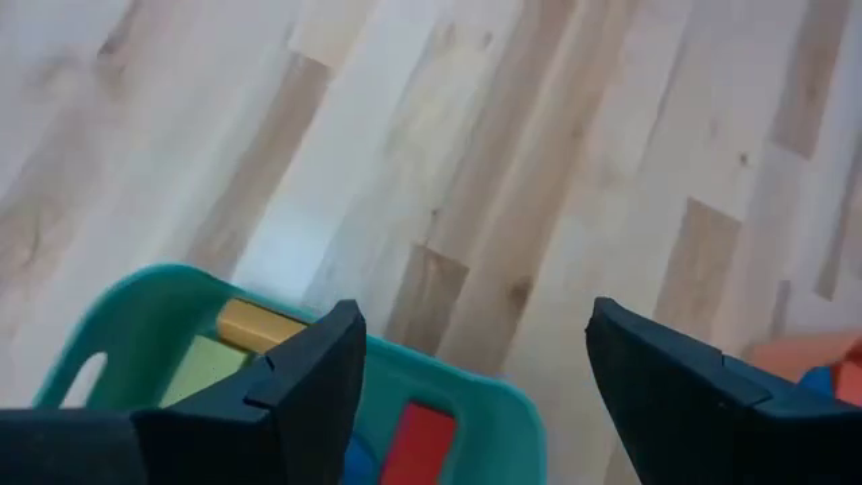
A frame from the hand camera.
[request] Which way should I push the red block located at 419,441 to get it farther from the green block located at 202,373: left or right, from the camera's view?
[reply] Right
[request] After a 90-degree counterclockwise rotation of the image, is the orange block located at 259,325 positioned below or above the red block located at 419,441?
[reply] Below
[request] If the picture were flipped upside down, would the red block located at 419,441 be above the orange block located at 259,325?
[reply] Yes
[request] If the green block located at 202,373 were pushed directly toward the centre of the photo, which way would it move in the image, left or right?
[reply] Right
